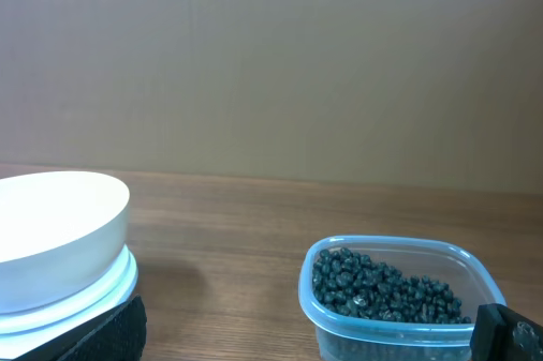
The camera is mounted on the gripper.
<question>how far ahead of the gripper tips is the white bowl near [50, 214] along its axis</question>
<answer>About 25.0 cm.</answer>
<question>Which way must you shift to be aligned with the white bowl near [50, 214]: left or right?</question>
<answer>Left.</answer>
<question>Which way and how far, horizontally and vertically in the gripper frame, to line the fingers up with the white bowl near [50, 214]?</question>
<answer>28.4 cm left, 10.3 cm down.</answer>
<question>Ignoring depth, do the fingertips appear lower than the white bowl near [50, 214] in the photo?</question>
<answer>Yes.</answer>
